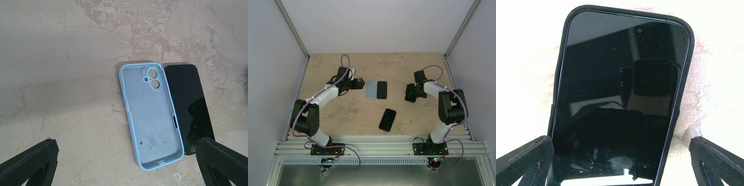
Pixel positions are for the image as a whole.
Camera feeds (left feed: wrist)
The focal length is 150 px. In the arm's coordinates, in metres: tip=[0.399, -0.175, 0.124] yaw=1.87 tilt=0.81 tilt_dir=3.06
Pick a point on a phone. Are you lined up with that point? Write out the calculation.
Phone: pixel (189, 104)
Going straight down, the gripper lands at: (95, 143)
Offset right in the image ≈ 0.152 m
Offset up in the image ≈ 0.058 m
Image right, in the arm's axes = (cos(yaw), sin(yaw)) = (cos(1.87), sin(1.87)) = (-0.295, 0.956)
Image up, in the arm's axes = (-sin(yaw), cos(yaw)) = (-0.956, -0.295)
Move = offset right × image right + offset up × image up = 0.152 × (-0.295, 0.956) + 0.058 × (-0.956, -0.295) = (-0.100, 0.128) m
Goal = tip + move = (0.399, -0.175) + (-0.100, 0.128) = (0.299, -0.047) m
Distance to move = √((-0.100)² + 0.128²) = 0.162 m
Lined up (within 0.02 m)? 0.162 ≥ 0.02, so no
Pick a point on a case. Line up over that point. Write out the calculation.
Case: pixel (153, 116)
Going straight down, the gripper lands at: (95, 143)
Offset right in the image ≈ 0.084 m
Offset up in the image ≈ 0.037 m
Image right, in the arm's axes = (cos(yaw), sin(yaw)) = (cos(1.87), sin(1.87)) = (-0.295, 0.956)
Image up, in the arm's axes = (-sin(yaw), cos(yaw)) = (-0.956, -0.295)
Move = offset right × image right + offset up × image up = 0.084 × (-0.295, 0.956) + 0.037 × (-0.956, -0.295) = (-0.060, 0.069) m
Goal = tip + move = (0.399, -0.175) + (-0.060, 0.069) = (0.339, -0.106) m
Distance to move = √((-0.060)² + 0.069²) = 0.091 m
Lined up already (within 0.02 m)? 0.091 ≥ 0.02, so no
